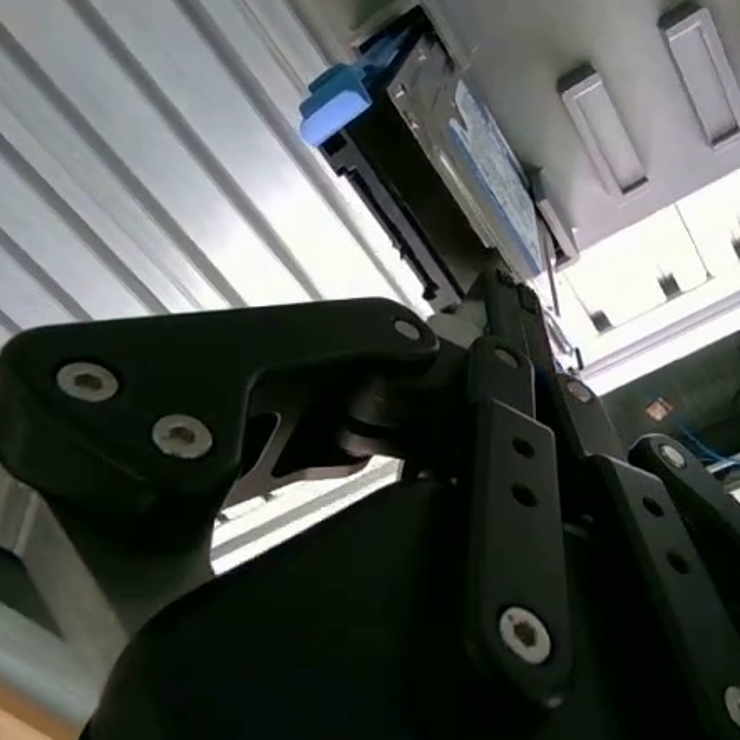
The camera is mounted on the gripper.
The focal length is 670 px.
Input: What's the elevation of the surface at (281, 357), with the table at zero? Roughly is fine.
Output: 9 inches
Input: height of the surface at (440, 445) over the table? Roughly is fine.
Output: 9 inches
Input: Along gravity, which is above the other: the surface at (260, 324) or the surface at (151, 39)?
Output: The surface at (260, 324)
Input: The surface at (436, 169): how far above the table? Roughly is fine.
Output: 6 inches
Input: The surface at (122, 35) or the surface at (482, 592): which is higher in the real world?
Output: The surface at (482, 592)
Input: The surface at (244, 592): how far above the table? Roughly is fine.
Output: 11 inches
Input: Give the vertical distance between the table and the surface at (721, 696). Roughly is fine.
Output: 11 inches
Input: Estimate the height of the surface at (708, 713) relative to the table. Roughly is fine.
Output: 11 inches
